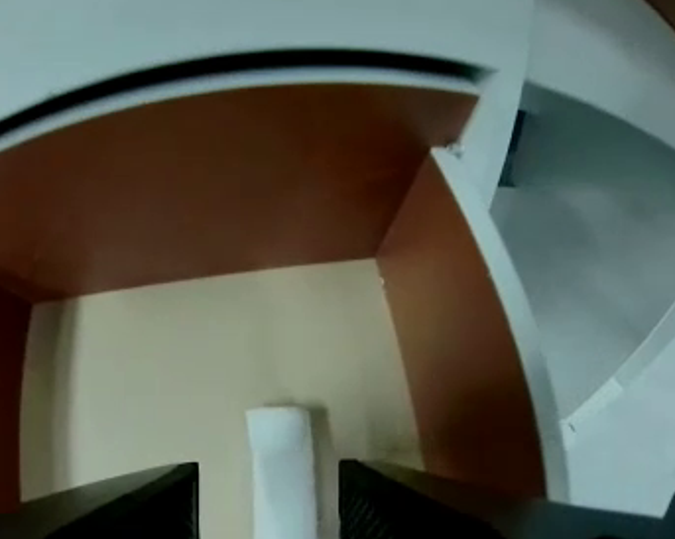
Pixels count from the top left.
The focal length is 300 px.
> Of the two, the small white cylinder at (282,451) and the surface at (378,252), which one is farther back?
The surface at (378,252)
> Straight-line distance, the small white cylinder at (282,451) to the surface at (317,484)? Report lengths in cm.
4.3 centimetres
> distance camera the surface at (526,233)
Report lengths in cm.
56.1 centimetres
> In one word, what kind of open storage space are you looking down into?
Drawer
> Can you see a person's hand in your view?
No, there's no hand visible
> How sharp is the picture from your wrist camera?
Somewhat soft and blurry
